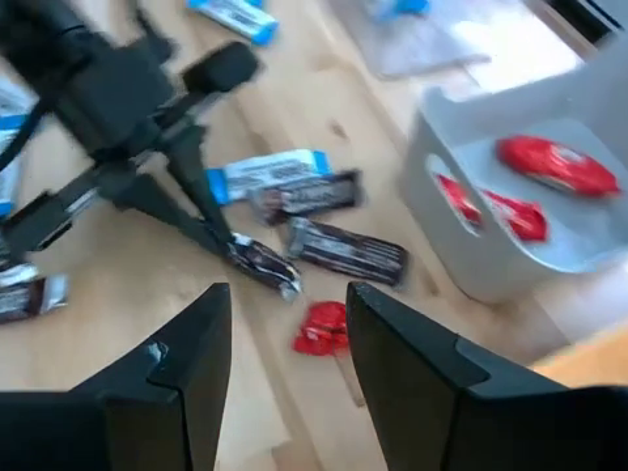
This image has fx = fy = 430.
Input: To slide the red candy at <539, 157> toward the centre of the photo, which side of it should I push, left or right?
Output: Right
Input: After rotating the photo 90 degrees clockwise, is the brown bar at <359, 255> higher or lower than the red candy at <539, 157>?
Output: Higher
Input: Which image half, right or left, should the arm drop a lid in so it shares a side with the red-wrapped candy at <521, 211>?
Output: Right
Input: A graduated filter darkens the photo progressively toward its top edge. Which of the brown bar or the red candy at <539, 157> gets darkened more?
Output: The red candy
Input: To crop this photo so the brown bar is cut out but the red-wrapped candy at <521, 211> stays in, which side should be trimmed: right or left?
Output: Left
